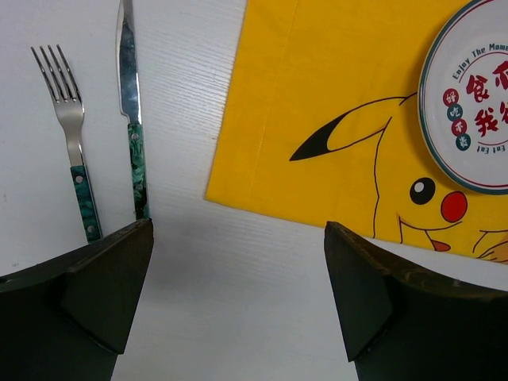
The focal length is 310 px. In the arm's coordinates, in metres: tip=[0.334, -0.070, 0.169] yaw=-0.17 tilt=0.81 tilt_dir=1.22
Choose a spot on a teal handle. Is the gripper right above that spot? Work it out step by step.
Teal handle: pixel (80, 176)
Going straight down, the gripper lands at: (214, 196)
Error right in the image ≈ -0.120 m
Error up in the image ≈ 0.020 m
Image right, in the arm's axes = (cos(yaw), sin(yaw)) = (cos(-0.17), sin(-0.17)) = (0.986, -0.169)
Image up, in the arm's axes = (-sin(yaw), cos(yaw)) = (0.169, 0.986)
Move = error right × image right + error up × image up = -0.120 × (0.986, -0.169) + 0.020 × (0.169, 0.986) = (-0.115, 0.040) m
New position = tip + move = (0.334, -0.070) + (-0.115, 0.040) = (0.219, -0.030) m
Distance to move = √((-0.115)² + 0.040²) = 0.122 m
Lined up (within 0.02 m)? 0.122 ≥ 0.02, so no
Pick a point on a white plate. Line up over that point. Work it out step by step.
White plate: pixel (463, 93)
Going straight down, the gripper lands at: (214, 196)
Error right in the image ≈ 0.255 m
Error up in the image ≈ 0.105 m
Image right, in the arm's axes = (cos(yaw), sin(yaw)) = (cos(-0.17), sin(-0.17)) = (0.986, -0.169)
Image up, in the arm's axes = (-sin(yaw), cos(yaw)) = (0.169, 0.986)
Move = error right × image right + error up × image up = 0.255 × (0.986, -0.169) + 0.105 × (0.169, 0.986) = (0.269, 0.060) m
New position = tip + move = (0.334, -0.070) + (0.269, 0.060) = (0.603, -0.010) m
Distance to move = √(0.269² + 0.060²) = 0.276 m
Lined up before moving (within 0.02 m)? 0.276 ≥ 0.02, so no
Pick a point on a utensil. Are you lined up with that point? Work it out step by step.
Utensil: pixel (125, 44)
Going straight down, the gripper lands at: (214, 196)
Error right in the image ≈ -0.078 m
Error up in the image ≈ 0.136 m
Image right, in the arm's axes = (cos(yaw), sin(yaw)) = (cos(-0.17), sin(-0.17)) = (0.986, -0.169)
Image up, in the arm's axes = (-sin(yaw), cos(yaw)) = (0.169, 0.986)
Move = error right × image right + error up × image up = -0.078 × (0.986, -0.169) + 0.136 × (0.169, 0.986) = (-0.054, 0.147) m
New position = tip + move = (0.334, -0.070) + (-0.054, 0.147) = (0.280, 0.077) m
Distance to move = √((-0.054)² + 0.147²) = 0.157 m
Lined up (within 0.02 m)? 0.157 ≥ 0.02, so no
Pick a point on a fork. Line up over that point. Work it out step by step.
Fork: pixel (66, 98)
Going straight down, the gripper lands at: (214, 196)
Error right in the image ≈ -0.130 m
Error up in the image ≈ 0.088 m
Image right, in the arm's axes = (cos(yaw), sin(yaw)) = (cos(-0.17), sin(-0.17)) = (0.986, -0.169)
Image up, in the arm's axes = (-sin(yaw), cos(yaw)) = (0.169, 0.986)
Move = error right × image right + error up × image up = -0.130 × (0.986, -0.169) + 0.088 × (0.169, 0.986) = (-0.113, 0.109) m
New position = tip + move = (0.334, -0.070) + (-0.113, 0.109) = (0.221, 0.039) m
Distance to move = √((-0.113)² + 0.109²) = 0.157 m
Lined up before moving (within 0.02 m)? 0.157 ≥ 0.02, so no
